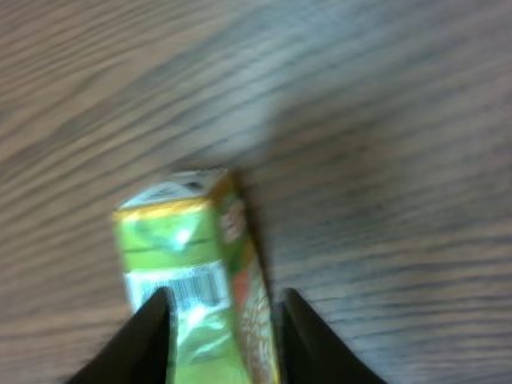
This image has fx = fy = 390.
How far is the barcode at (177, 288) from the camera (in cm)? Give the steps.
Actual size ~ 1.5 cm
Opposite edges: (175, 268), (180, 313)
Size in the image = sqrt((180 - 175)**2 + (313 - 268)**2) = 45 px
Distance = focal length * actual size / size in the image = 390 * 1.5 / 45 = 13.0 cm
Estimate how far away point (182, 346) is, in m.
0.134
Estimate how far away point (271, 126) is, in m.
0.182
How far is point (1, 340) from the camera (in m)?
0.241
